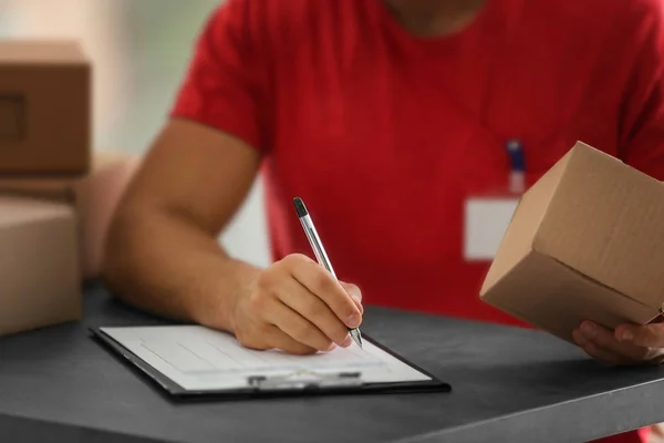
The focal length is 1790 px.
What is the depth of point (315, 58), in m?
1.944
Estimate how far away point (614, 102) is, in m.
1.868
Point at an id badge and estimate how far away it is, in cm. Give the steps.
Position in the image: (489, 219)
Edges: (466, 260), (514, 175)
Size in the image = √((514 − 466)² + (260 − 175)²) = 98 px
True size ≈ 10.3 cm
Distance = focal length × true size ÷ size in the image = 1790 × 10.3 ÷ 98 = 188.1 cm
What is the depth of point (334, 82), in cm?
193.6
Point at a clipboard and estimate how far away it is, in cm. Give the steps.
Position in the image: (279, 380)
Edges: (93, 337), (448, 390)
Size in the image = √((448 − 93)² + (390 − 337)²) = 359 px
True size ≈ 27.7 cm
Distance = focal length × true size ÷ size in the image = 1790 × 27.7 ÷ 359 = 138.1 cm
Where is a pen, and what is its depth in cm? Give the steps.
Position in the image: (319, 251)
Edges: (296, 197), (361, 347)
Size in the image = √((361 − 296)² + (347 − 197)²) = 163 px
True size ≈ 13.8 cm
Distance = focal length × true size ÷ size in the image = 1790 × 13.8 ÷ 163 = 151.5 cm
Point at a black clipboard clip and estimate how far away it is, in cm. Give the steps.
Position in the image: (305, 381)
Edges: (248, 382), (361, 379)
Size in the image = √((361 − 248)² + (382 − 379)²) = 113 px
True size ≈ 8.7 cm
Distance = focal length × true size ÷ size in the image = 1790 × 8.7 ÷ 113 = 137.8 cm
